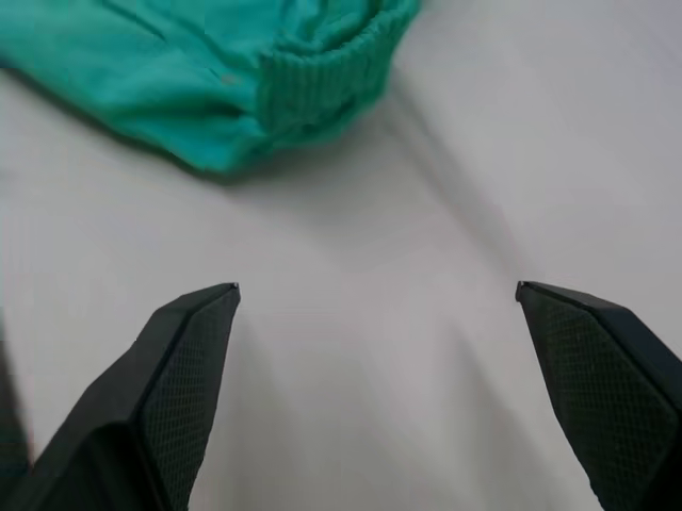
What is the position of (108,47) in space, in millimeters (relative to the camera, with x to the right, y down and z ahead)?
(-77, -71, 139)

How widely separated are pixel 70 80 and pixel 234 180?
2.42 inches

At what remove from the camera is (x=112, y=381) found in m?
0.06

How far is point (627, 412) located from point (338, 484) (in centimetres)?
7.8

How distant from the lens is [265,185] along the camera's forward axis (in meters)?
0.15

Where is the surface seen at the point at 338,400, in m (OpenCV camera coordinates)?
(0.000, 0.043, 0.125)

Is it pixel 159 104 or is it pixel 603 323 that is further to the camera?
pixel 159 104

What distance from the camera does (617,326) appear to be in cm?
7.0

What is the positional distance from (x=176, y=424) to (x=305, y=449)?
59 millimetres

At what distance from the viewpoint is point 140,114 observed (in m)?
0.14

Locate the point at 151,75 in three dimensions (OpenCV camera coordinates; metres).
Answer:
(-0.061, -0.060, 0.137)

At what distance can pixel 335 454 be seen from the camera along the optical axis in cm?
11.9

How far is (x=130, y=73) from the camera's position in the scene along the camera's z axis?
138 mm

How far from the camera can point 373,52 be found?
11.5cm

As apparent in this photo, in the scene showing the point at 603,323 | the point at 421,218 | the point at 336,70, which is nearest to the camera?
the point at 603,323

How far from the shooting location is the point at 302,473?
11.2cm

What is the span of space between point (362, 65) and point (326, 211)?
0.05 metres

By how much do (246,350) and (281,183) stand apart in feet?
0.20

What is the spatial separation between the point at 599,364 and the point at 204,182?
0.398 ft

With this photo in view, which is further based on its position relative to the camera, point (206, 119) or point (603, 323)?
point (206, 119)

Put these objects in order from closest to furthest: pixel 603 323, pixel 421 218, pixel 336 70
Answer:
1. pixel 603 323
2. pixel 336 70
3. pixel 421 218

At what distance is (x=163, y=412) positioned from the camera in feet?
0.20

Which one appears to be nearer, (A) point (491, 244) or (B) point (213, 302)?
(B) point (213, 302)
